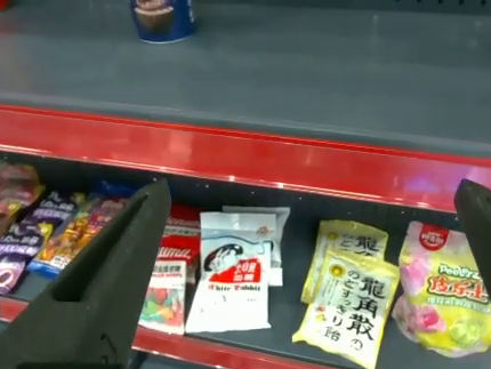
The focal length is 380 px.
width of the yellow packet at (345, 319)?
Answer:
Just about 4.8 inches.
